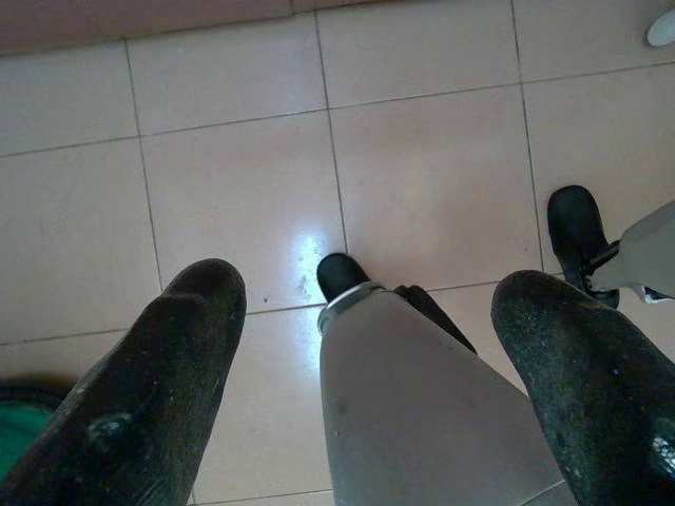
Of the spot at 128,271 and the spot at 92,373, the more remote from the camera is the spot at 128,271.
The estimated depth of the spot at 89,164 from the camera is 63.4 centimetres.
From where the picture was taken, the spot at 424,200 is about 62.8 centimetres away.
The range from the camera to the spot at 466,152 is 62.1 centimetres.
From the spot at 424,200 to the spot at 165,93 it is 41.4 centimetres.
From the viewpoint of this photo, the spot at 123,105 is 62.6 centimetres away.
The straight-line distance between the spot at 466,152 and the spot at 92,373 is 62.2 centimetres.
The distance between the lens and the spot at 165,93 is 62.4 centimetres.
